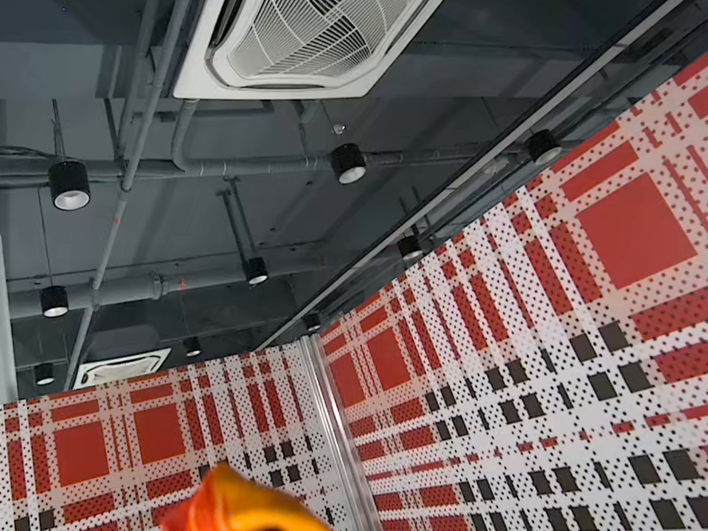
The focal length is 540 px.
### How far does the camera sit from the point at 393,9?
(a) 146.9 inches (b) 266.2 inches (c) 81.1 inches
c

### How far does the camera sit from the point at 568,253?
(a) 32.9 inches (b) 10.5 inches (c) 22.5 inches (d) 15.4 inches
c

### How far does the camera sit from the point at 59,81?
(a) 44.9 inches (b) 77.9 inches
b

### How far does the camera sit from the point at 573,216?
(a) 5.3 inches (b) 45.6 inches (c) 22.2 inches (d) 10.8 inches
c

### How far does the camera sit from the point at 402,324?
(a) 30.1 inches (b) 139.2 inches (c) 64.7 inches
a

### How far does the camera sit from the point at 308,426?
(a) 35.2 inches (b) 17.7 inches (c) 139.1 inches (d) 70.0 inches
a

